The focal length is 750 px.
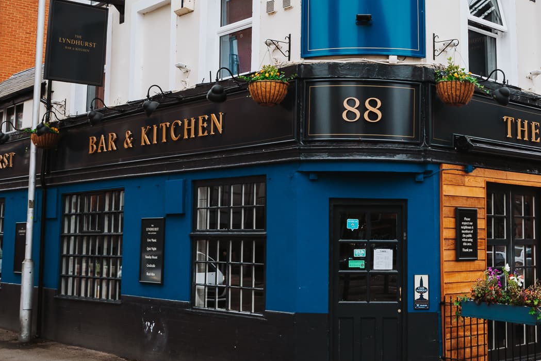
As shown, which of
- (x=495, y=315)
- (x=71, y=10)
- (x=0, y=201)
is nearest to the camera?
(x=495, y=315)

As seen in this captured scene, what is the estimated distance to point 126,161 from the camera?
46.2 ft

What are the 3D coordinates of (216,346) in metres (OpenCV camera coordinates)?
(-0.78, 2.47, 11.75)

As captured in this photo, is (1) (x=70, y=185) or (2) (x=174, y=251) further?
(1) (x=70, y=185)

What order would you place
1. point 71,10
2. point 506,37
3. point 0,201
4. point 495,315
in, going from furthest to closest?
point 0,201 > point 71,10 > point 506,37 > point 495,315

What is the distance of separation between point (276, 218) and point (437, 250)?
7.51ft

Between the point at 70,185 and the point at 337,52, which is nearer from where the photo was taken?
the point at 337,52

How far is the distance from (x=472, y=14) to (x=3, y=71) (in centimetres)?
1819

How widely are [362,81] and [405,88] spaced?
0.61m

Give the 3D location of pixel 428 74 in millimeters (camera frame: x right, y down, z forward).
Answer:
(2199, -1477, 10287)

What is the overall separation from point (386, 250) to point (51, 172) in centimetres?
891

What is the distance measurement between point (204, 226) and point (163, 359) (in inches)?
92.1

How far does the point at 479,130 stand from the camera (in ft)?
35.7

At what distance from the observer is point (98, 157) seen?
15.0 meters

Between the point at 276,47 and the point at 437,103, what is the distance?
8.20ft

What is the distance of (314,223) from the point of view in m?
10.3

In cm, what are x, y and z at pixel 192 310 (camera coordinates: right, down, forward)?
(-120, 202, 1232)

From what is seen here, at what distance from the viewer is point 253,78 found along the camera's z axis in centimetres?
1035

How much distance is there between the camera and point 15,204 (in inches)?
717

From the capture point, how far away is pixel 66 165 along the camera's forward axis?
16061mm

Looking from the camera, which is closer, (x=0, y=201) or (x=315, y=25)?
(x=315, y=25)

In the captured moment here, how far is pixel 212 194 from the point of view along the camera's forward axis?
486 inches

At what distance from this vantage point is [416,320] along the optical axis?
1015 cm
